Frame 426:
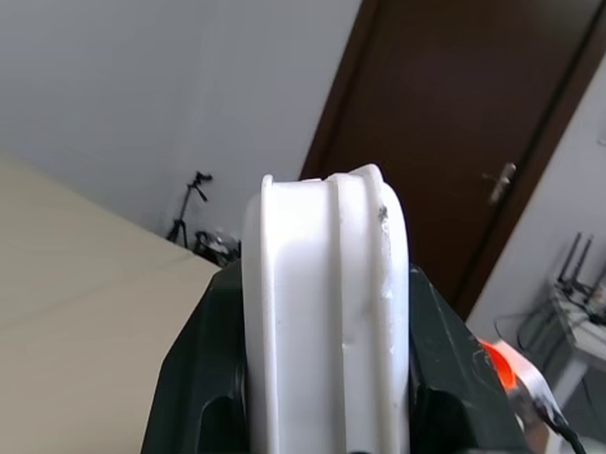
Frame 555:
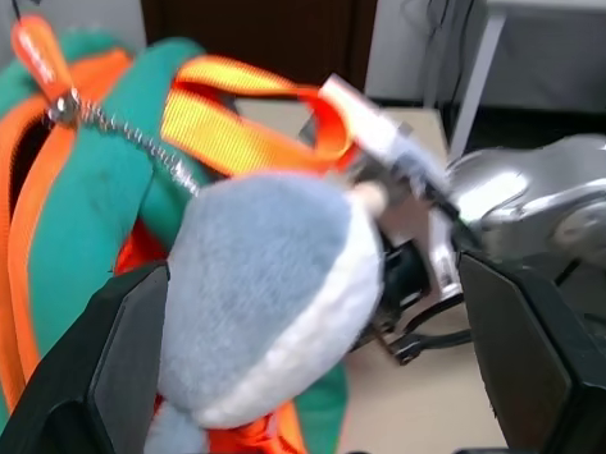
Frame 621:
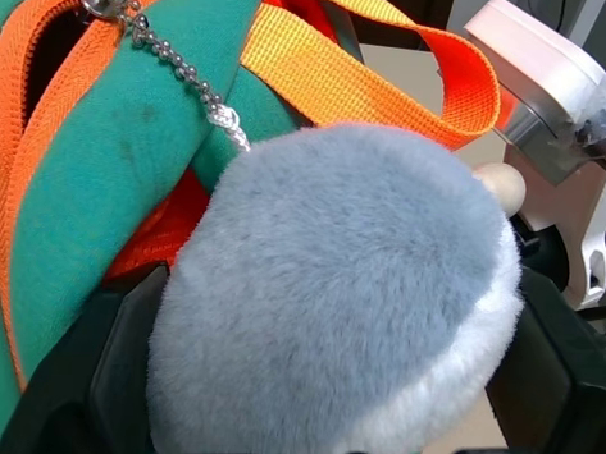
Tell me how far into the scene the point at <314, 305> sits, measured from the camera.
8.3cm
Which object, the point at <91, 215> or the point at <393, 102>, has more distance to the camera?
The point at <393, 102>
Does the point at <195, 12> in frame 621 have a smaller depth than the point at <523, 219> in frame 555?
Yes
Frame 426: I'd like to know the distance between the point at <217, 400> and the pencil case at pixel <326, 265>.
2.8cm
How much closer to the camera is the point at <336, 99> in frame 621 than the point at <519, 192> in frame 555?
14.2cm
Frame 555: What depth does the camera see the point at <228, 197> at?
14.5cm
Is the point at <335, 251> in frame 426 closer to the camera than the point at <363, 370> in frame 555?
Yes
